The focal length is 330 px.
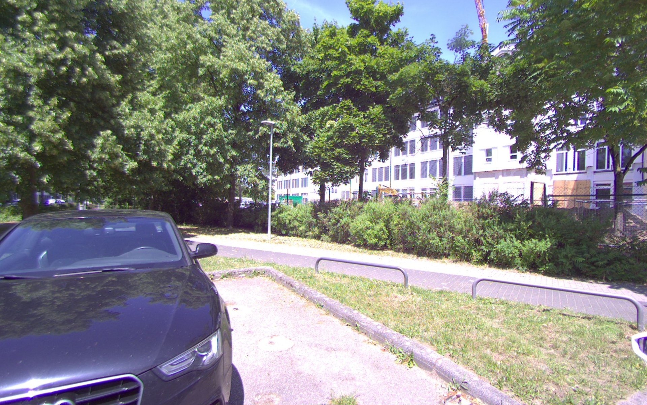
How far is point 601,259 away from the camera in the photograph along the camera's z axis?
788cm

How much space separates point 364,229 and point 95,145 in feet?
26.8

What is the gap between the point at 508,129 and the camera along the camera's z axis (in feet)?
30.9

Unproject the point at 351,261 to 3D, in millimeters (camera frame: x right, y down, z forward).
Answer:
(662, 1403, 8575)

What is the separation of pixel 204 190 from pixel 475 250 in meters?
18.8

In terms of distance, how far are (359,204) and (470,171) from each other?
39.5 meters

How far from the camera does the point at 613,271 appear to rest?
735 centimetres

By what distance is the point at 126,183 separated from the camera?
10358 mm

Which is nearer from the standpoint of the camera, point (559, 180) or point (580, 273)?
point (580, 273)

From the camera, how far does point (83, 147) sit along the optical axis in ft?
31.2

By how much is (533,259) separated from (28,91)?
12.9 metres

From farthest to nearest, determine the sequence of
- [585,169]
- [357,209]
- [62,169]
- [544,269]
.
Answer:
[585,169] > [357,209] > [62,169] > [544,269]

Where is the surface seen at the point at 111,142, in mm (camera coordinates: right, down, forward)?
(-5992, -1670, 9246)

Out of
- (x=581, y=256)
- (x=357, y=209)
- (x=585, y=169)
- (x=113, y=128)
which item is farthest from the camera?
(x=585, y=169)

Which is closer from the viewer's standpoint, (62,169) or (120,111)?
(62,169)

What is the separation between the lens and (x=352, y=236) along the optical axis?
40.7ft

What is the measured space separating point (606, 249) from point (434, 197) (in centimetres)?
426

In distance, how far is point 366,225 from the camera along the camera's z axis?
11372 millimetres

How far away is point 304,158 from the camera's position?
1553cm

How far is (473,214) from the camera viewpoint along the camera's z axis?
30.4 feet

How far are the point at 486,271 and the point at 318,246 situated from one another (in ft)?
17.4

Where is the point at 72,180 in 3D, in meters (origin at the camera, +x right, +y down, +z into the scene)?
(-7.13, -0.66, 9.34)

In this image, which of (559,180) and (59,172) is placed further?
(559,180)
